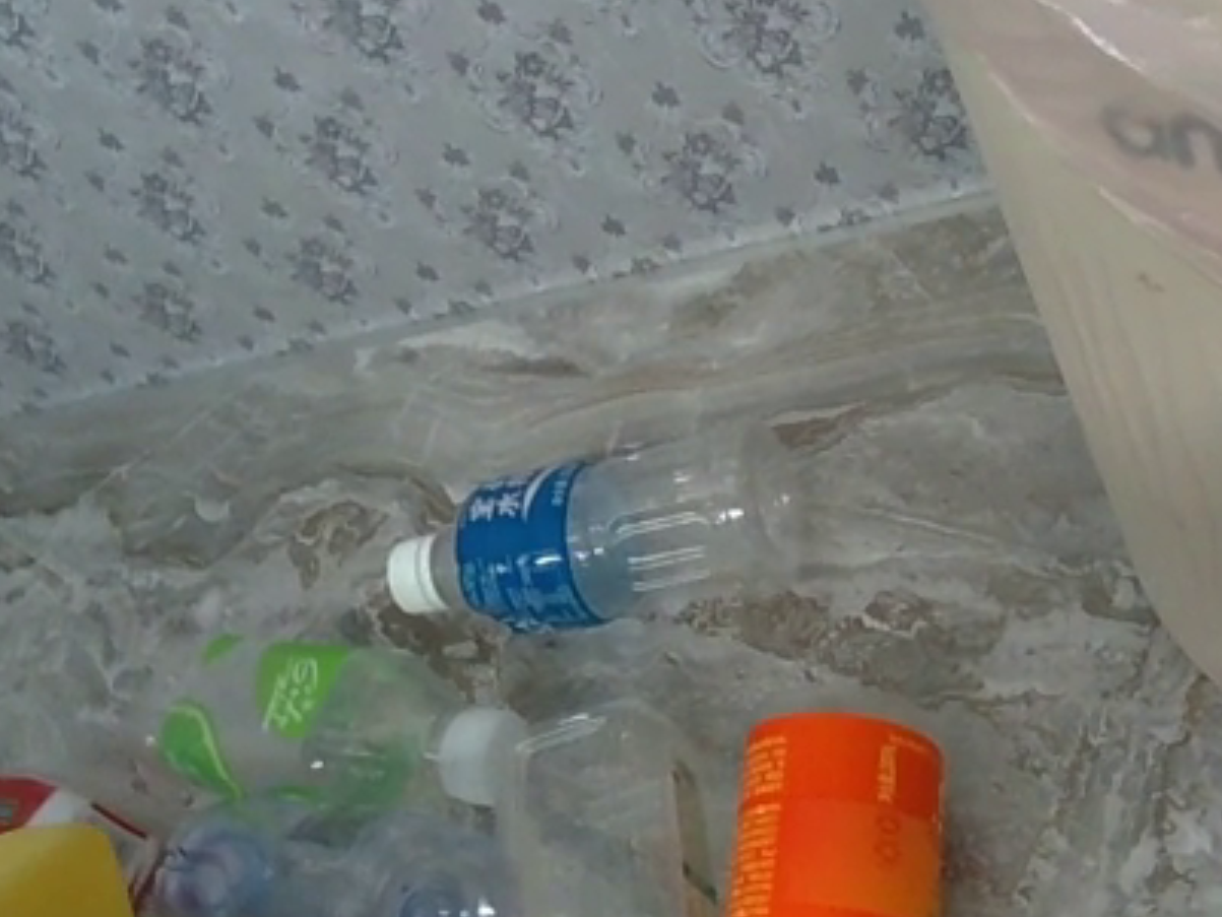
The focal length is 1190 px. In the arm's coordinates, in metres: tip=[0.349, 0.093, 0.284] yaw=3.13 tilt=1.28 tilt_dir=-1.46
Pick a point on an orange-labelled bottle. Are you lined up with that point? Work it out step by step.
Orange-labelled bottle: pixel (833, 878)
Where the gripper would land if lowered straight down: below the image
Error right in the image: about -0.048 m
Error up in the image: about 0.098 m
Image right, in the arm's axes = (cos(yaw), sin(yaw)) = (cos(3.13), sin(3.13)) = (-1.000, 0.012)
Image up, in the arm's axes = (-sin(yaw), cos(yaw)) = (-0.012, -1.000)
Move = error right * image right + error up * image up = -0.048 * (-1.000, 0.012) + 0.098 * (-0.012, -1.000) = (0.047, -0.099) m
New position = tip + move = (0.349, 0.093) + (0.047, -0.099) = (0.396, -0.006) m
Length of the move = sqrt(0.047^2 + (-0.099)^2) = 0.110 m
Lined up (within 0.02 m)? 0.110 >= 0.02, so no
